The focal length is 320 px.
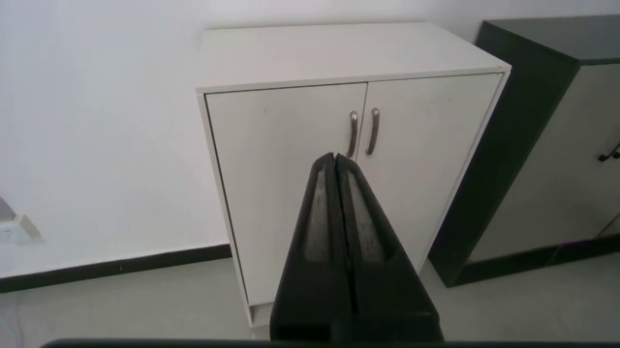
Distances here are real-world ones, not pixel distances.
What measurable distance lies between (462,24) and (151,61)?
0.799 metres

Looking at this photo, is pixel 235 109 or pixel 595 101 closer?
pixel 235 109

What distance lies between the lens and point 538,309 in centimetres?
119.4

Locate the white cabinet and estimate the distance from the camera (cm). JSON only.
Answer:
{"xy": [290, 174], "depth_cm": 64.3}

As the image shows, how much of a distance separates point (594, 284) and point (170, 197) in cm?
167.2

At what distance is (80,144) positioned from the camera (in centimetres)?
79.7

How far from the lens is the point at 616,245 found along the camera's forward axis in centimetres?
135.0

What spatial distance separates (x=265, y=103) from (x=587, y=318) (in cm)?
146.4

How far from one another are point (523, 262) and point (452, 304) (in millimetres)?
365

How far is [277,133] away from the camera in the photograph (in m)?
0.570

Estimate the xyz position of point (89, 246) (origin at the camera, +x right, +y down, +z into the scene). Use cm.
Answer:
(-72.8, 22.9, 103.2)

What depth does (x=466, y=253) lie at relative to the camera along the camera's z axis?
1.119 meters

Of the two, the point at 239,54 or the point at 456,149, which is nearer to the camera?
the point at 239,54

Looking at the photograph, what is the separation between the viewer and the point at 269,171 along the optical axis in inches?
24.63

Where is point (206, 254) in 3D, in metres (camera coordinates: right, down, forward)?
(-0.383, 0.287, 1.171)

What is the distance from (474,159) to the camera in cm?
100.9

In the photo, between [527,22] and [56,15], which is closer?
[56,15]

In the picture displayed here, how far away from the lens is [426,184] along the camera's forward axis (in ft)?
2.613
